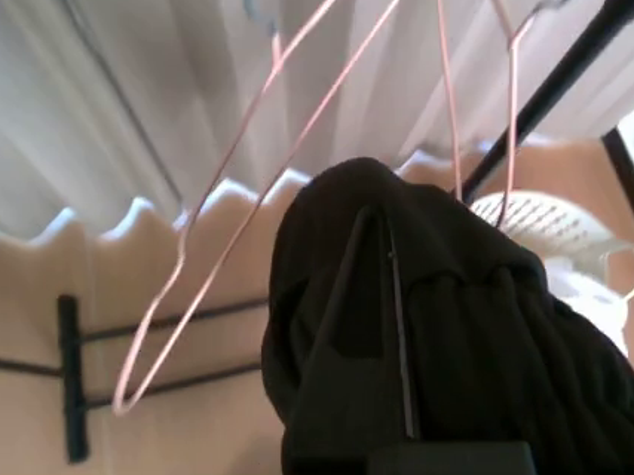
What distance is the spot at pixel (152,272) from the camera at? ~53.2 inches
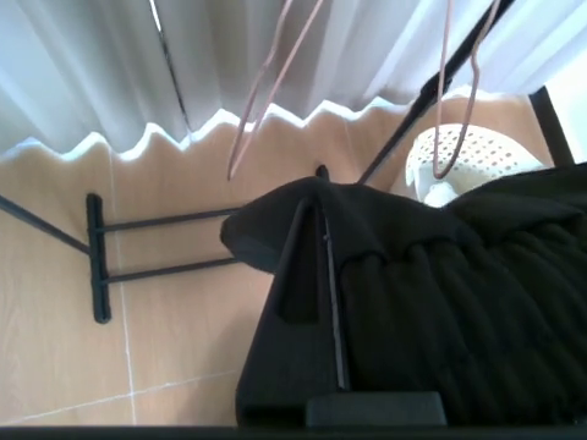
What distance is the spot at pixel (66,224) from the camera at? ~49.8 inches
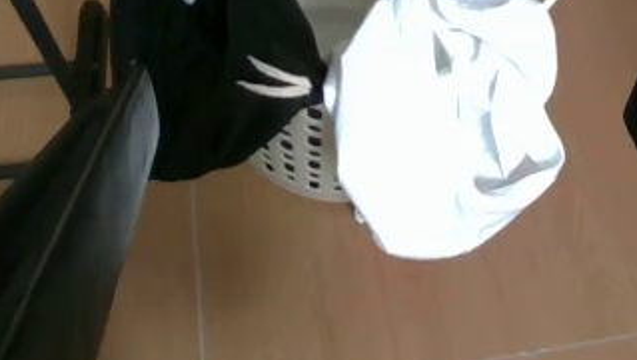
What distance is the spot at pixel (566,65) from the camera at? ~39.4 inches
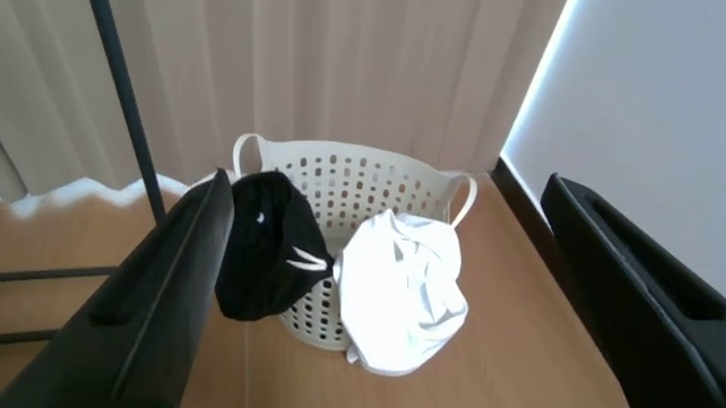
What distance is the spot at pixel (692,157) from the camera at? ~31.6 inches
